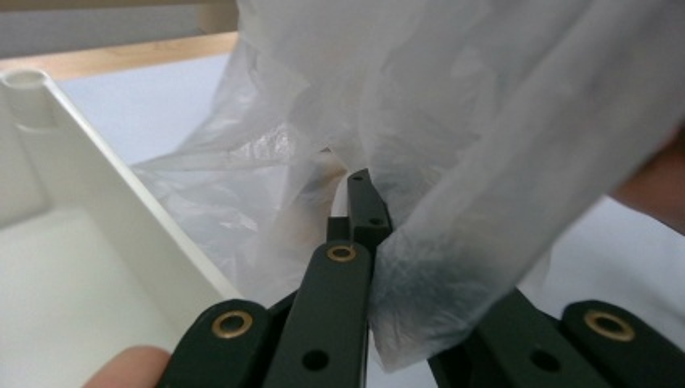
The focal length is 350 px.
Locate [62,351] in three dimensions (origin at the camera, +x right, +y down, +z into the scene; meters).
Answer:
(-0.129, 0.072, 0.160)

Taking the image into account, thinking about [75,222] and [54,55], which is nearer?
[75,222]

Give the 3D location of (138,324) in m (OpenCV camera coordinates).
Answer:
(-0.102, 0.065, 0.173)

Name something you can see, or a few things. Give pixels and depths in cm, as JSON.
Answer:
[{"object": "tray", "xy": [97, 219], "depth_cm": 19.7}]

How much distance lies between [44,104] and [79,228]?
7.1cm

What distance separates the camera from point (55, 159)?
0.627 feet

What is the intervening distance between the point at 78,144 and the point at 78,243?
62 millimetres

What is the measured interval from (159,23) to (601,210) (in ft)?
7.66

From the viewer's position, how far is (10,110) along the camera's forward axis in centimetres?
17.8

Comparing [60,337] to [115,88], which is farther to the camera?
[115,88]

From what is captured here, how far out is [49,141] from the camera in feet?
0.61

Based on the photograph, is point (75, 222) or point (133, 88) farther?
point (133, 88)

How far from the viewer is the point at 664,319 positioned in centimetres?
23.9

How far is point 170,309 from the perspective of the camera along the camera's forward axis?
164 millimetres

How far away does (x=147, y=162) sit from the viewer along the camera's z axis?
260mm

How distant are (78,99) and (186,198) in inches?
6.24

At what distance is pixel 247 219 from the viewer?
23.2 cm

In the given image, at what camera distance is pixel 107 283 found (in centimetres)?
18.4
